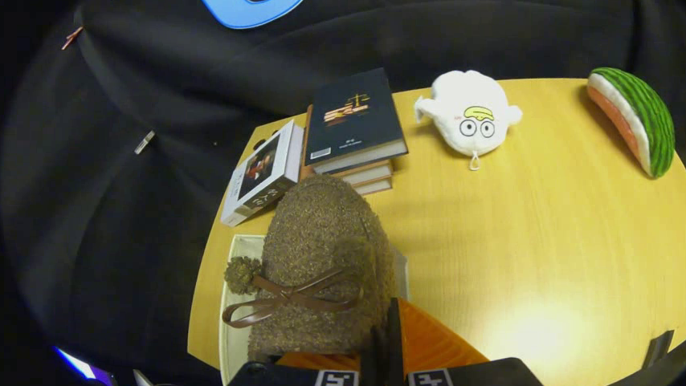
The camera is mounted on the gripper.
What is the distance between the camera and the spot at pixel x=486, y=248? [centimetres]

The spot at pixel x=486, y=248 sits about 34.2 cm away.

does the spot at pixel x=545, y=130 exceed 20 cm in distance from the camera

Yep

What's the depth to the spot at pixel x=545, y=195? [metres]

About 0.338 m from the camera.

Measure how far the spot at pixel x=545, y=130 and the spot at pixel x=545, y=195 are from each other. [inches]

Around 7.1 in.

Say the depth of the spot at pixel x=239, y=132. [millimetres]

I'd say 880 mm.

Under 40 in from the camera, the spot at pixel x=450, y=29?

Yep

